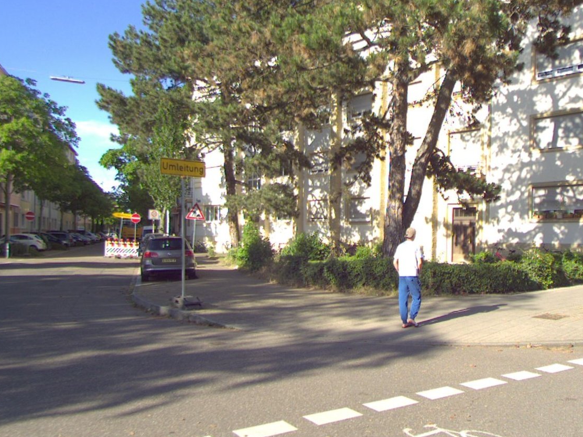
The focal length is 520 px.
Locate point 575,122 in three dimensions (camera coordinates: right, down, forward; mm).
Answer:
(12629, -4131, 22434)

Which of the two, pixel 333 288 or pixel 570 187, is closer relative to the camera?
pixel 333 288

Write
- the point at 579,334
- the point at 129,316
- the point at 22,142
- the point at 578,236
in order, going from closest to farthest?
the point at 579,334, the point at 129,316, the point at 578,236, the point at 22,142

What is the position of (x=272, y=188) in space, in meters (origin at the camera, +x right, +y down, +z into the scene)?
(-1.01, -1.64, 29.78)

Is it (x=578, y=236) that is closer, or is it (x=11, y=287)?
(x=11, y=287)

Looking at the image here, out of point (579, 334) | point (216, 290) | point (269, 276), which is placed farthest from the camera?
point (269, 276)

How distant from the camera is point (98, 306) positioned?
11.3 m

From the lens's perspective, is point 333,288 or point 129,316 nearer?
point 129,316

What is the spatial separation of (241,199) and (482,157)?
1270cm

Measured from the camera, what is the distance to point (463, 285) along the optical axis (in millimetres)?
13350

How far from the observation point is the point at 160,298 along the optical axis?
11526 mm

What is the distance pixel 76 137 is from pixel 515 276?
3389cm

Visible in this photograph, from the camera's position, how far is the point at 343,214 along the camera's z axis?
33.3 m

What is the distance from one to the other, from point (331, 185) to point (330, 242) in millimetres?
6424

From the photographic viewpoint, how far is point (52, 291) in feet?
44.9

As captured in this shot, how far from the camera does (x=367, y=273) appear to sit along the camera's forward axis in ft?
44.9

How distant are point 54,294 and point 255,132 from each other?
16.0 metres

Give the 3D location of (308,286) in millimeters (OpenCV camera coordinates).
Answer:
(468, 1817, 14365)

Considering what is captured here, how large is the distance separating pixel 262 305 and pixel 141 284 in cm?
560

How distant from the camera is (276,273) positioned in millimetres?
16206

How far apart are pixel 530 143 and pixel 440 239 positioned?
6.72 meters

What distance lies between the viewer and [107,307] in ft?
36.5

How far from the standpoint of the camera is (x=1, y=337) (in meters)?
7.66
